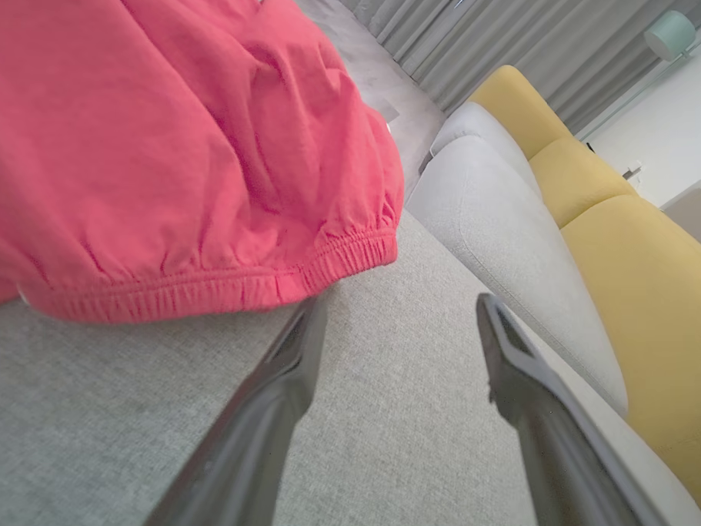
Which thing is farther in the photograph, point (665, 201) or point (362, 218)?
point (665, 201)

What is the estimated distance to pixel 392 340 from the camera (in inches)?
9.68

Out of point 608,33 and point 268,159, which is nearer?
point 268,159

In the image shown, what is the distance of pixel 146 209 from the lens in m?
0.128

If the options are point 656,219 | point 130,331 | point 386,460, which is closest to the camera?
point 130,331

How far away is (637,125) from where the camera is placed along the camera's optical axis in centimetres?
229.9

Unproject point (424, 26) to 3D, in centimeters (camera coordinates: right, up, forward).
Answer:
(61.7, 198.1, 312.2)

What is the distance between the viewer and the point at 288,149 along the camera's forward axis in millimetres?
160

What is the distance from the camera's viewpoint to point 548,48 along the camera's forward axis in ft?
9.587

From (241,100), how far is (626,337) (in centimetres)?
107.2

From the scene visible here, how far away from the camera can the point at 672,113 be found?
203.2 centimetres

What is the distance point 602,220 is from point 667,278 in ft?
1.694

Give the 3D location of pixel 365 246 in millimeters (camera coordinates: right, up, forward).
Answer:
(7, 8, 170)

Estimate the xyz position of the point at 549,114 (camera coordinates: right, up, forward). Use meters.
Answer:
(1.346, 1.017, 2.425)

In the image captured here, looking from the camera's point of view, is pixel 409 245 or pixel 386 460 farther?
pixel 409 245

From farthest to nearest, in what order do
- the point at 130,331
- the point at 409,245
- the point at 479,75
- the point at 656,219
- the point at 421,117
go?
the point at 479,75 > the point at 421,117 > the point at 656,219 > the point at 409,245 > the point at 130,331

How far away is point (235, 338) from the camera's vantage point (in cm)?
18.1

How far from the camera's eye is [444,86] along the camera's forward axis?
10.760 ft

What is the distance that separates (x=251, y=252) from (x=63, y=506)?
9.9 cm

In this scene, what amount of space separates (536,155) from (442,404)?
263.4 centimetres

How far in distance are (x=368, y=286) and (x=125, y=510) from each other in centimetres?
17.7

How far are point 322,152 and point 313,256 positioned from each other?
0.047 m

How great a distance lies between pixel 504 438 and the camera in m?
0.257
